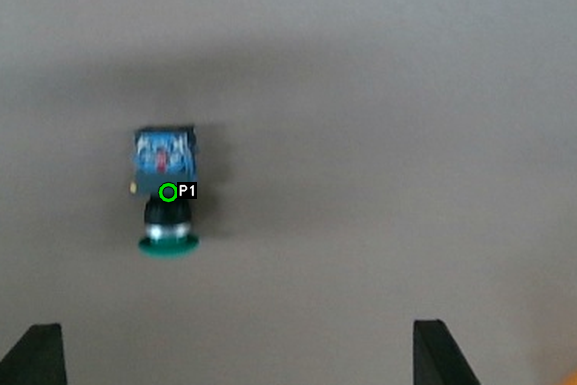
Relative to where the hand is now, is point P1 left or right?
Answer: Left
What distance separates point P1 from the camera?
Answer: 352 mm
